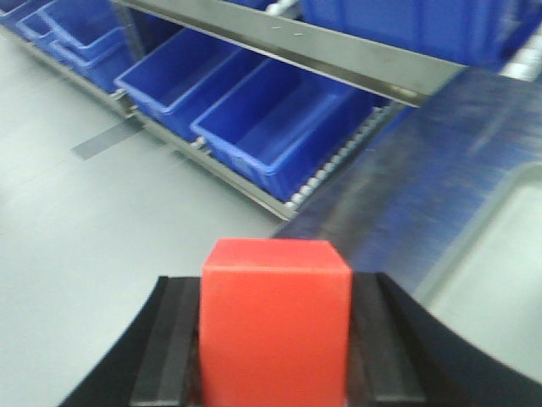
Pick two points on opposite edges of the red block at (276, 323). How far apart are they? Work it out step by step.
Real span ~ 3.5 cm
Edges: (199, 322), (350, 324)
Span in pixels = sqrt((350 - 199)**2 + (324 - 322)**2) = 151 px
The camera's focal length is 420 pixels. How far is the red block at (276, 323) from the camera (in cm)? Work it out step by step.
Depth = focal length * real span / span in pixels = 420 * 3.5 / 151 = 9.7 cm
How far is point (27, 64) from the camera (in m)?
2.462
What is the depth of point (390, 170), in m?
0.454
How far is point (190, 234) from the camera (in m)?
1.398
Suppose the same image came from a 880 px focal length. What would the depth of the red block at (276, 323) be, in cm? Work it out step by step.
Depth = focal length * real span / span in pixels = 880 * 3.5 / 151 = 20.4 cm
